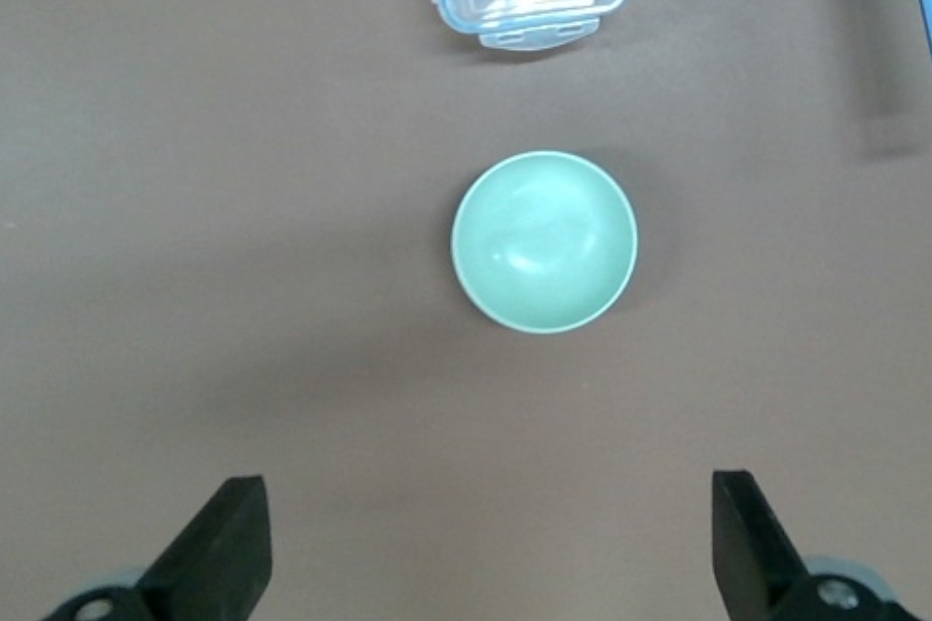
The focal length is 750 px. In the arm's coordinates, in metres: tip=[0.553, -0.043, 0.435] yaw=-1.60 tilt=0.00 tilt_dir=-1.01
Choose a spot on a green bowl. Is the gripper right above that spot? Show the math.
Green bowl: pixel (546, 237)
Where the gripper would land: (520, 226)
Offset right in the picture ≈ 0.020 m
Offset up in the picture ≈ -0.009 m
Picture right, in the arm's axes = (cos(yaw), sin(yaw)) = (cos(-1.60), sin(-1.60)) = (-0.029, -1.000)
Picture up, in the arm's axes = (-sin(yaw), cos(yaw)) = (1.000, -0.029)
Move = offset right × picture right + offset up × picture up = 0.020 × (-0.029, -1.000) + (-0.009) × (1.000, -0.029) = (-0.010, -0.020) m
Goal = tip + move = (0.553, -0.043) + (-0.010, -0.020) = (0.543, -0.063) m
Length of the move = √((-0.010)² + (-0.020)²) = 0.022 m
Lined up (within 0.02 m)? 0.022 ≥ 0.02, so no
